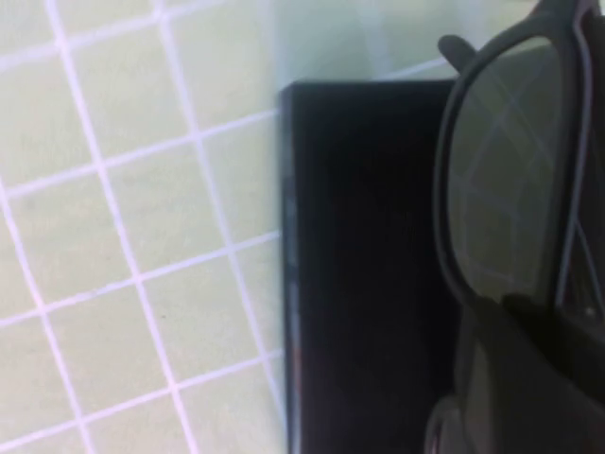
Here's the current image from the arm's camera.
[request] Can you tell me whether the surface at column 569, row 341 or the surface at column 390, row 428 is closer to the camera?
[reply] surface at column 569, row 341
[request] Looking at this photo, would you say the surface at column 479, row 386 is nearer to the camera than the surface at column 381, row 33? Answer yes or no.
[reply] Yes
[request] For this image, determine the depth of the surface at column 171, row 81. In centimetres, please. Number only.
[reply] 23.2
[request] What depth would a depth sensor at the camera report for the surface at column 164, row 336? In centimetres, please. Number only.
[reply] 23.9
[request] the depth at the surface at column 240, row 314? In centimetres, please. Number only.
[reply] 24.1
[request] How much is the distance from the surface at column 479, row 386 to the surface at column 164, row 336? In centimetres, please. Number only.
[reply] 15.8
